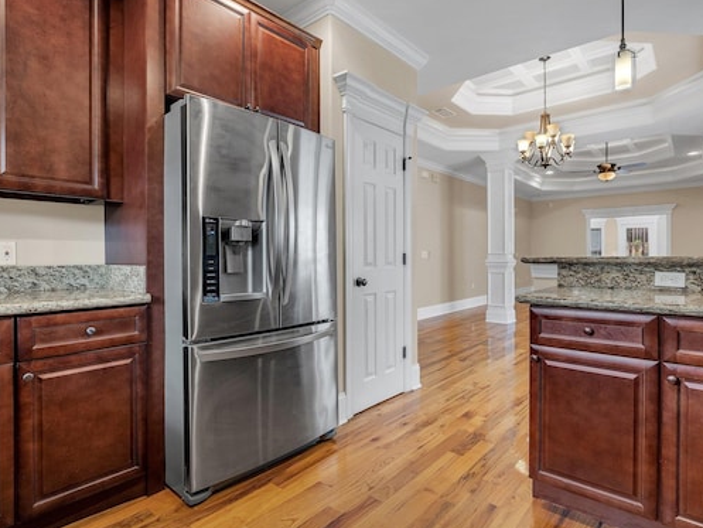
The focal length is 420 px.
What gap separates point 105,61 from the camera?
6.83 feet

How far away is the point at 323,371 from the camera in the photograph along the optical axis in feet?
7.86

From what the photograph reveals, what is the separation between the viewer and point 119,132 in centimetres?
211

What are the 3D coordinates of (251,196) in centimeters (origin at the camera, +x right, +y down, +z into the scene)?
(-49, -33, 205)

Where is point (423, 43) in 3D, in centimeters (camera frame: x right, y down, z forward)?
(57, -174, 327)

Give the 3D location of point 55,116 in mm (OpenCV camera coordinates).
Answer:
(-1349, -672, 1937)

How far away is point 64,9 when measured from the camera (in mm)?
1950

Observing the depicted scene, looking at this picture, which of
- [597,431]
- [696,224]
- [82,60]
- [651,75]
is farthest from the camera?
[696,224]

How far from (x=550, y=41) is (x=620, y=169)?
271 inches

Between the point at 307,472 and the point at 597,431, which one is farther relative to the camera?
the point at 307,472

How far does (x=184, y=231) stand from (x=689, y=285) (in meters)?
2.26

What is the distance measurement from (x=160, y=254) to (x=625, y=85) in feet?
8.02

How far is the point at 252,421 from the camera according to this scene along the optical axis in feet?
6.73

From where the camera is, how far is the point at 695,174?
27.9 ft

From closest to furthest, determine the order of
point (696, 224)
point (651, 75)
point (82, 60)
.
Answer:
point (82, 60)
point (651, 75)
point (696, 224)

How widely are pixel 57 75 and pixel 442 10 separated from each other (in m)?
2.34

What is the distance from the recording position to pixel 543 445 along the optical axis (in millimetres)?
1790

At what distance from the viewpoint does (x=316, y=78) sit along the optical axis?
8.82 feet

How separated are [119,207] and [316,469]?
5.56ft

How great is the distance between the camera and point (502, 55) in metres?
3.48

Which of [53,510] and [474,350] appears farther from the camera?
[474,350]

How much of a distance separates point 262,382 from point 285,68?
180cm

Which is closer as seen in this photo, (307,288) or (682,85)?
(307,288)
